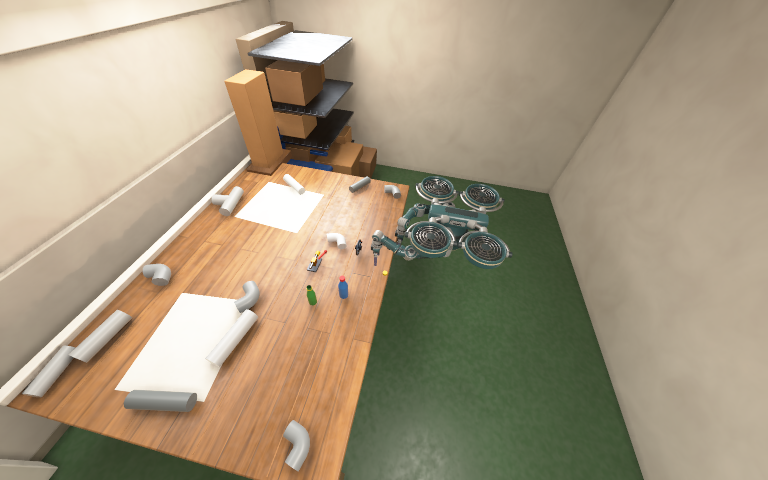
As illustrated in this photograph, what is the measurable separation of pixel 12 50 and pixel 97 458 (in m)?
2.32

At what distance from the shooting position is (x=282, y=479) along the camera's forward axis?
3.762 ft

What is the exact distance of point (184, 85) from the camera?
217.6cm

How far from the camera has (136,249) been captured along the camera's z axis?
2006 millimetres

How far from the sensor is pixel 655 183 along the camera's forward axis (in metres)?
2.17

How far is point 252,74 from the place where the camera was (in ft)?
7.15

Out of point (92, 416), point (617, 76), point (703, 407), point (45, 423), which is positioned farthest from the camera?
point (617, 76)

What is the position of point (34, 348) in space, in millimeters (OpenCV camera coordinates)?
(-1998, 620, 1539)

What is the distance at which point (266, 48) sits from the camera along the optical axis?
2.49 meters

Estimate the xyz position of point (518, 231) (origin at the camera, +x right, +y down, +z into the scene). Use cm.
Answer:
(167.3, -10.6, 334.9)

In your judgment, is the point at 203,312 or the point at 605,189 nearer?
the point at 203,312

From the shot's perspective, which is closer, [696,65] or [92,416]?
[92,416]

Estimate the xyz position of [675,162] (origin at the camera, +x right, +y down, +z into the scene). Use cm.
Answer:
(220.6, -58.6, 203.7)

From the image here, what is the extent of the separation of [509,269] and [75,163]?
11.655 ft

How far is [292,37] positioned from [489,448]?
405.5 centimetres

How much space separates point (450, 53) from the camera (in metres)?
2.96

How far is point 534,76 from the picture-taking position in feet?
9.67

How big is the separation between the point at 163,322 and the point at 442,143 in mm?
3496

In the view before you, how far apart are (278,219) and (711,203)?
2.99 meters

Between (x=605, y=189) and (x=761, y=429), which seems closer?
(x=761, y=429)

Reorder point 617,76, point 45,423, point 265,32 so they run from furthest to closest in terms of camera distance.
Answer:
point 617,76, point 265,32, point 45,423

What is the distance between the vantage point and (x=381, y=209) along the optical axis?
2.34 meters

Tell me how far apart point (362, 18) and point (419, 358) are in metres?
3.47
